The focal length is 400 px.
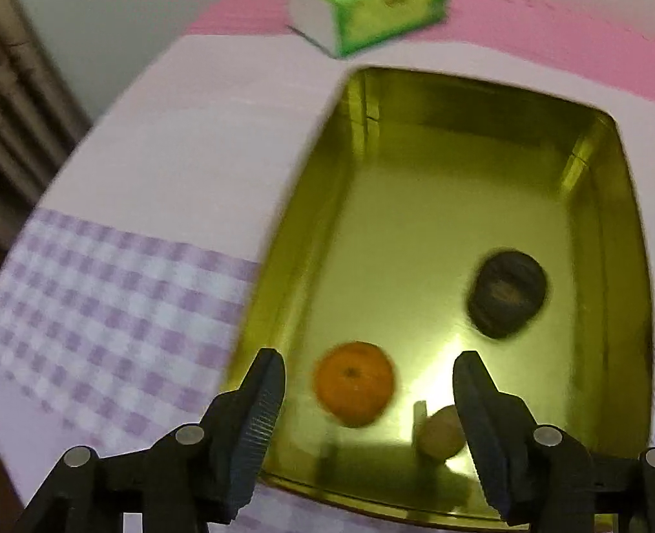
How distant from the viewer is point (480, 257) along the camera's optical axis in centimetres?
20.7

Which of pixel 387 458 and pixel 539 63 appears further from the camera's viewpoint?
pixel 539 63

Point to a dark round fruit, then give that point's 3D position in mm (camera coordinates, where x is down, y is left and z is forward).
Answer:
(506, 293), at (13, -83, 173)

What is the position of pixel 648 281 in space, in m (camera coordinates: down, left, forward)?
(0.008, -0.147, 0.140)

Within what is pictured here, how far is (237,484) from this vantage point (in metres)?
0.073

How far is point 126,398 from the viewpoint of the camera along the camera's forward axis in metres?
0.196

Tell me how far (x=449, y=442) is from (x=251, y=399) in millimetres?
95

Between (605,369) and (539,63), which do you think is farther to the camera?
(539,63)

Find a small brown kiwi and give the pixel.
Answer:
(441, 433)

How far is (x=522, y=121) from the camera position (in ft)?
0.736

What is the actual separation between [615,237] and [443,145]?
0.416 ft

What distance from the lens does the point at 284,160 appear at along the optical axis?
0.259m

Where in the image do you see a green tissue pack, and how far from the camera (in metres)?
(367, 0), 0.272 metres

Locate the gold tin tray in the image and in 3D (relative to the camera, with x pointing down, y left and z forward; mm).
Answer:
(632, 229), at (-18, -160, 164)

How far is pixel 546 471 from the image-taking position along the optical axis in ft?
0.208

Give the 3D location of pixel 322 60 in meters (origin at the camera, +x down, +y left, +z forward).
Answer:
(-0.179, 0.007, 0.315)

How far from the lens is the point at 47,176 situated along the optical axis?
858 millimetres

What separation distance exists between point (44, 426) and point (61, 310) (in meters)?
0.080

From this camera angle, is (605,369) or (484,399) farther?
(605,369)

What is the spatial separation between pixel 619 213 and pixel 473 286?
104 millimetres

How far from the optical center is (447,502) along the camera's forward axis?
152mm
